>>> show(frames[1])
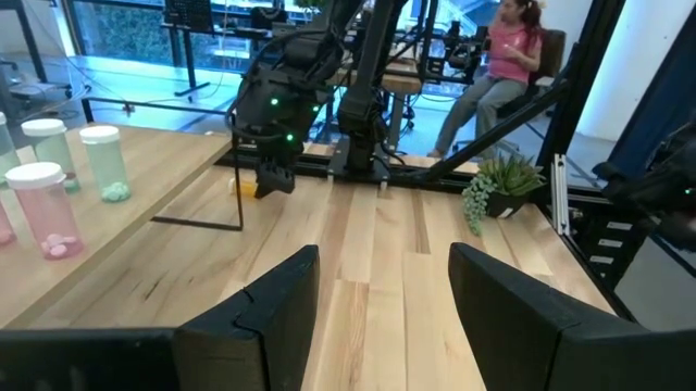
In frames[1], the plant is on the right.
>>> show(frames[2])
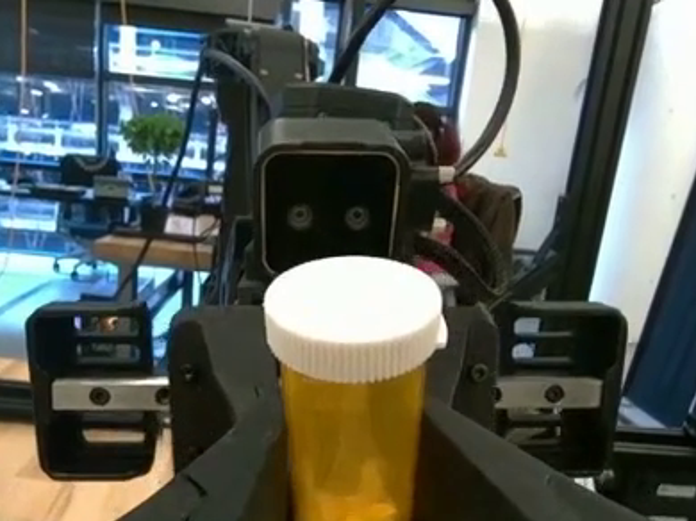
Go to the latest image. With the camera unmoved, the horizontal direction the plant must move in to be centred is right.
